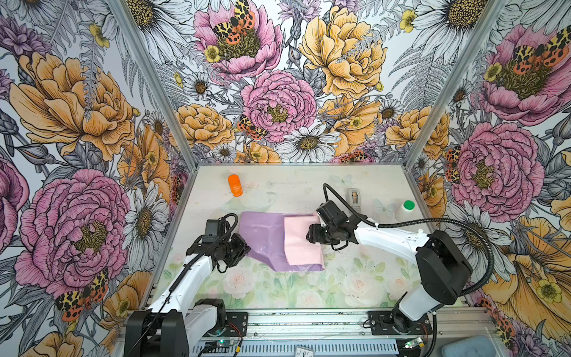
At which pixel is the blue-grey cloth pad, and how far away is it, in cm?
(477, 345), 68.6 cm
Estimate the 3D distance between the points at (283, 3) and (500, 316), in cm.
125.2
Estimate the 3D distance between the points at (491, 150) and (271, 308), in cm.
93.0
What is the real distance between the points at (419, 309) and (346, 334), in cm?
27.0
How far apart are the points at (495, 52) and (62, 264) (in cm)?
141.4
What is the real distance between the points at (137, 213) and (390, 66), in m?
1.12
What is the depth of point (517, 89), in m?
0.68
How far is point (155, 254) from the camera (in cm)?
93.9
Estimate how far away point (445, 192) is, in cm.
99.5
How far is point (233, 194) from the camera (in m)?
1.10
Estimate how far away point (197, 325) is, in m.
0.55
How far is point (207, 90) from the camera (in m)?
0.97
